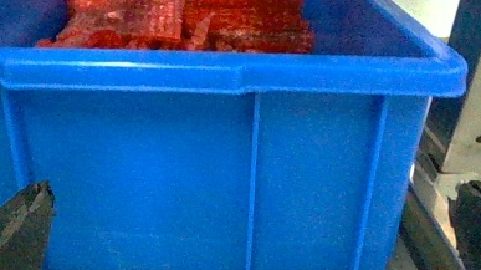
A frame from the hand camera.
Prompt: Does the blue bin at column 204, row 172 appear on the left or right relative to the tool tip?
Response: Left.

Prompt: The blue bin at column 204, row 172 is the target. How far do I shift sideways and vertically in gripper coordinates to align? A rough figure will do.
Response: Left 11 millimetres and down 113 millimetres.

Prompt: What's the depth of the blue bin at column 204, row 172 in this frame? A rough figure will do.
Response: 281 millimetres.

